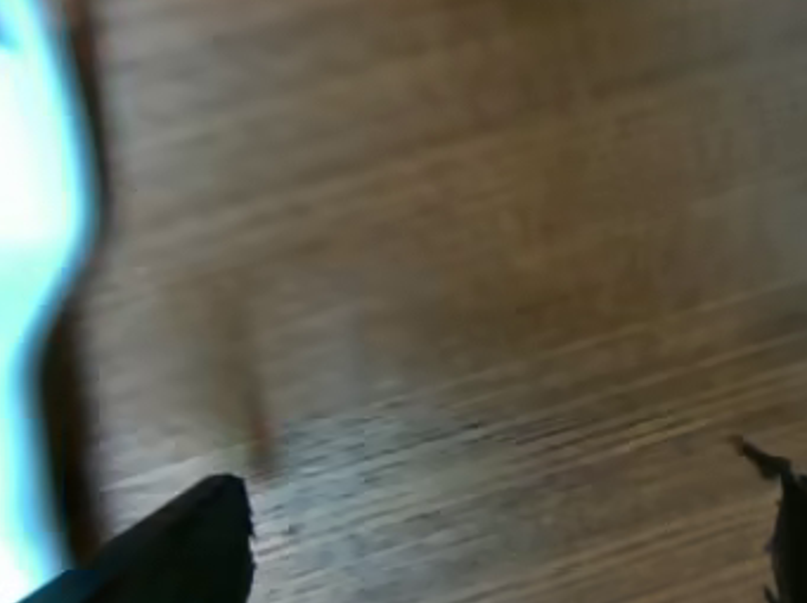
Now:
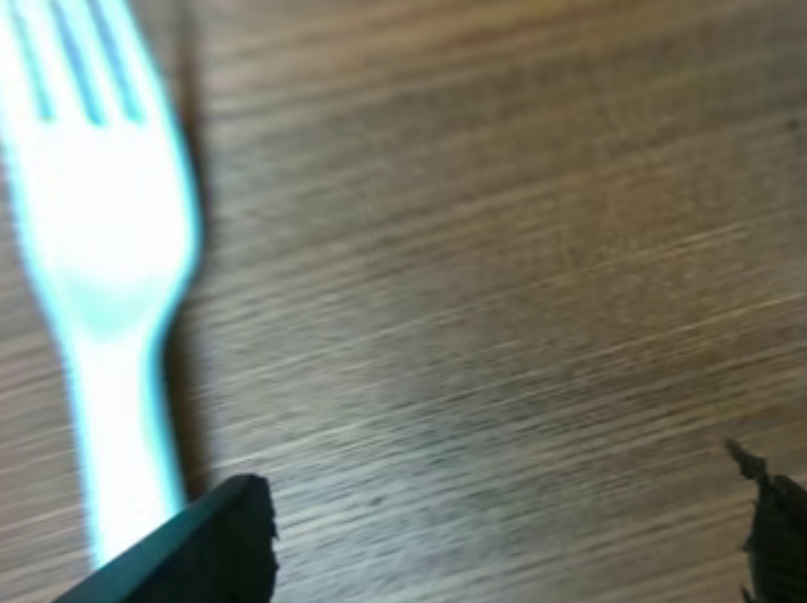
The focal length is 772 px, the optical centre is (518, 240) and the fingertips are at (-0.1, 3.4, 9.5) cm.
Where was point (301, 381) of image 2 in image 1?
[195, 387]
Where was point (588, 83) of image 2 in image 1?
out of view
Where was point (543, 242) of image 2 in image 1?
[504, 209]
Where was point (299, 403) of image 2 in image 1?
[184, 416]
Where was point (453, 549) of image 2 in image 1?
[390, 581]
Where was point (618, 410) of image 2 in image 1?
[593, 414]
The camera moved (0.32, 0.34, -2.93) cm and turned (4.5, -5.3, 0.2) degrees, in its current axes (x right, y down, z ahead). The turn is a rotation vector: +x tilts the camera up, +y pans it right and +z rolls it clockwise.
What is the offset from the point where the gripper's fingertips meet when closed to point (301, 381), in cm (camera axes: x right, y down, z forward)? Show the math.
Same point in image 1: (195, 387)
Lens distortion: small
Without the rotation = (195, 387) rotated by (-4.5, 5.3, -0.2) degrees = (272, 446)
Parallax in y = 446 - 381 = 65 px
Pixels from centre = 446 - 240 = 206 px
Depth = (focal length * move down - pixels from centre * move ahead) / parallax = (772 * 0.34 - 206 * (-2.93)) / 65 = (262.48 - (-603.58)) / 65 = 866.06 / 65 = 13.3 cm
Right of the camera = (x - centre x) * depth / focal length = (301 - 518) * 13.3 / 772 = -3.7 cm
Down from the camera = (y - centre y) * depth / focal length = (381 - 240) * 13.3 / 772 = 2.4 cm
From the fingertips = (right, down, depth) - fingertips = (-3.7, 2.4, 13.3) - (-0.1, 3.4, 9.5) = (-3.6, -1.0, 3.8) cm
Between the fingers? no
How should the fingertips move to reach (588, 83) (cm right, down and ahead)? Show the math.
Same point in image 1: out of view, so can't triangulate
Depth by eye ≈ 12.2 cm
Right of the camera = (x - centre x) * depth / focal length = (588 - 518) * 12.2 / 772 = 1.1 cm
Down from the camera = (y - centre y) * depth / focal length = (83 - 240) * 12.2 / 772 = -2.5 cm
From the fingertips = (right, down, depth) - fingertips = (1.1, -2.5, 12.2) - (-0.1, 3.4, 9.5) = (1.2, -5.9, 2.7) cm
Between the fingers? no
